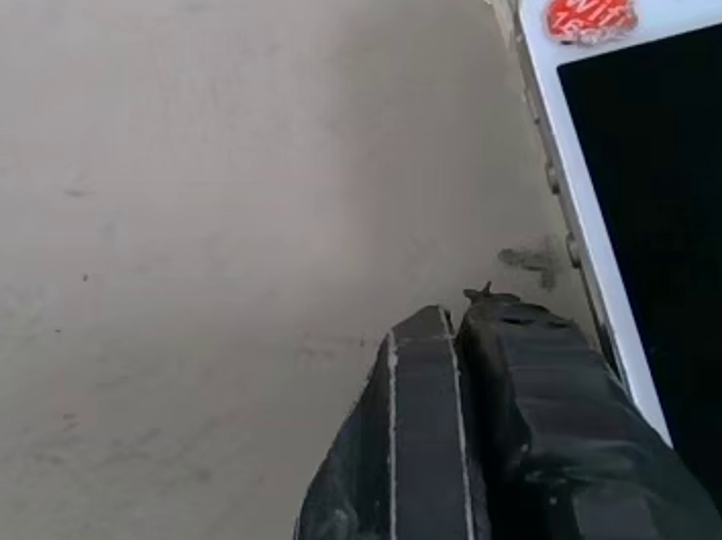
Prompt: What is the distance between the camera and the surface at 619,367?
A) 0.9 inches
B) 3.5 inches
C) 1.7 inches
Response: B

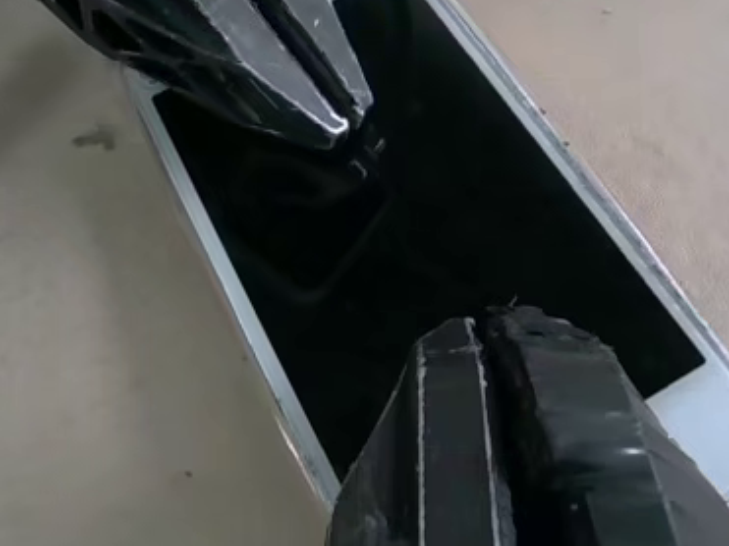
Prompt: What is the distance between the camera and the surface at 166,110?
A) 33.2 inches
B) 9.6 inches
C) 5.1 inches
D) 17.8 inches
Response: C

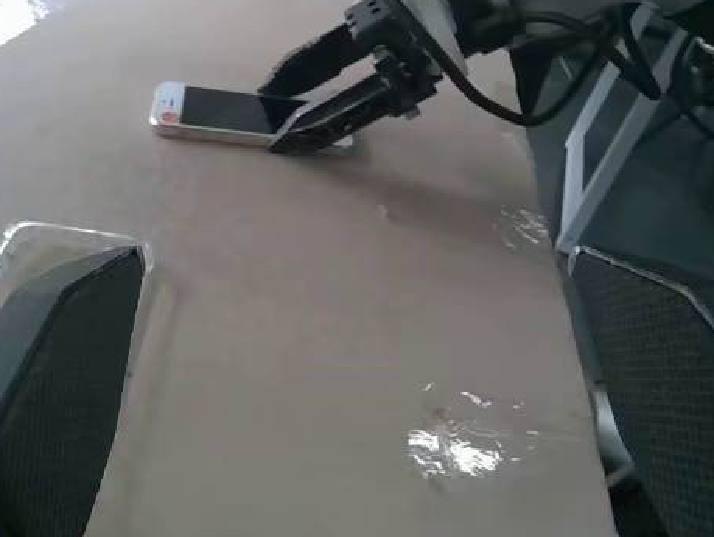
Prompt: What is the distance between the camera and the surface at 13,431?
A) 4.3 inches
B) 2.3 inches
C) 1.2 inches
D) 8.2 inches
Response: B

